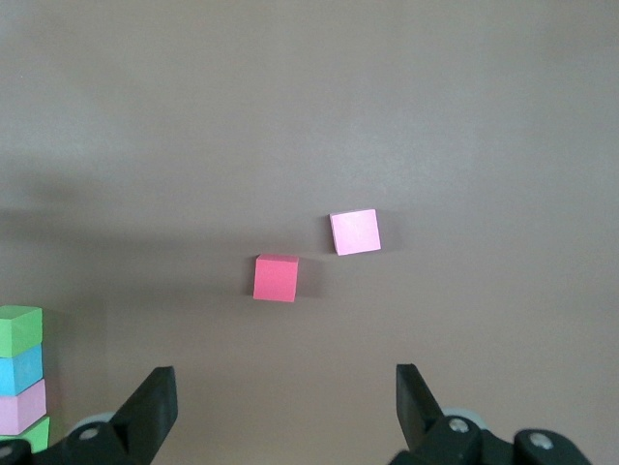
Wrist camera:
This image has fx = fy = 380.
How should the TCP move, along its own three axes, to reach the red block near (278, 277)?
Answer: 3.5 cm to the left, then 4.7 cm down, then 37.9 cm forward.
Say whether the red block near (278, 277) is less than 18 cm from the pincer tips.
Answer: No.
